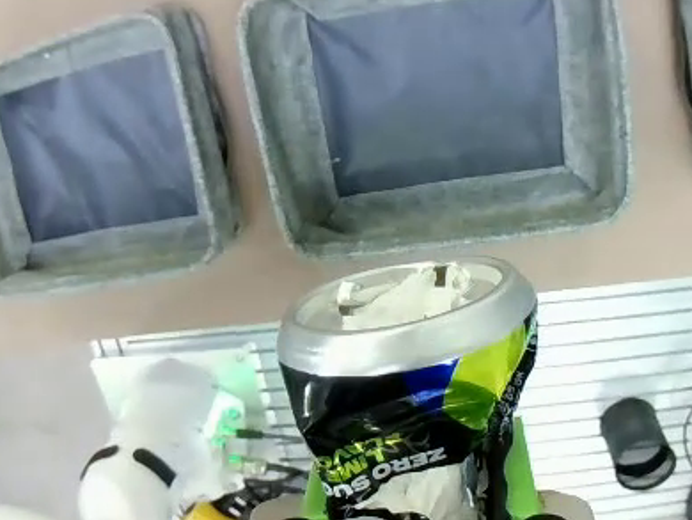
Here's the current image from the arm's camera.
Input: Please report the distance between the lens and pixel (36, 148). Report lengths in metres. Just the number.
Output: 0.600
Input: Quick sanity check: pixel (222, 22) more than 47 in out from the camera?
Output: No.
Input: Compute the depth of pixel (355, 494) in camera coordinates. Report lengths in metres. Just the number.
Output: 0.110
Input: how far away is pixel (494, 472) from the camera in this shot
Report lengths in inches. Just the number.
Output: 4.5
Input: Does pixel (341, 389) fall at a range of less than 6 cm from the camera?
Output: No.
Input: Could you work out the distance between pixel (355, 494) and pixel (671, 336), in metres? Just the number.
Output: 0.756
